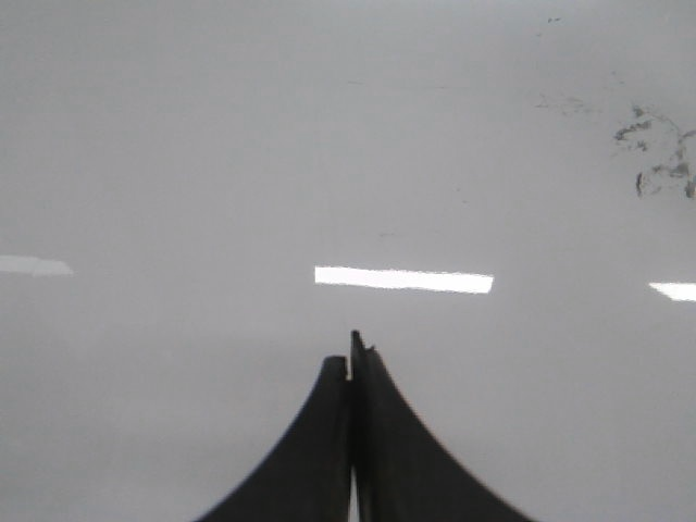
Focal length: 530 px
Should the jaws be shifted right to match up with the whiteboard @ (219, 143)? no
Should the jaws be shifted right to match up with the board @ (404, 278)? yes
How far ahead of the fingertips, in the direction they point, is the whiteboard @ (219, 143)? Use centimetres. ~25.0 centimetres
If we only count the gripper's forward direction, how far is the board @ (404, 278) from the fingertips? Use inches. ~8.2 inches
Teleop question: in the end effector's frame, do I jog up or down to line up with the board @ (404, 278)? down
